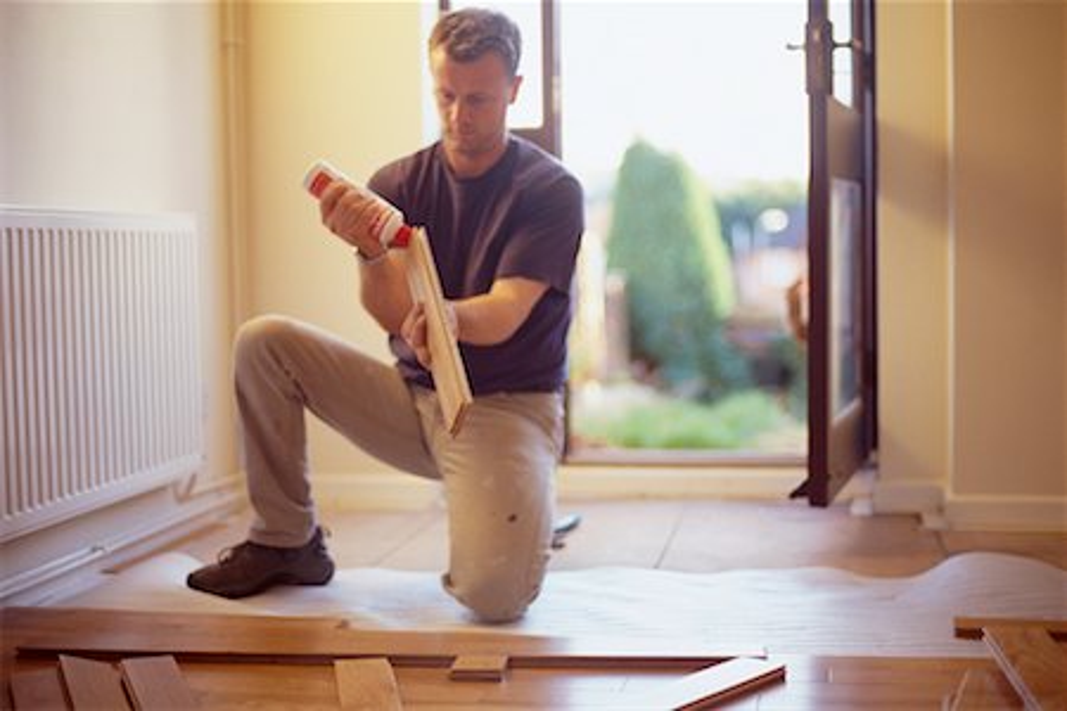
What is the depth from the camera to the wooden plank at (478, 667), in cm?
234.0
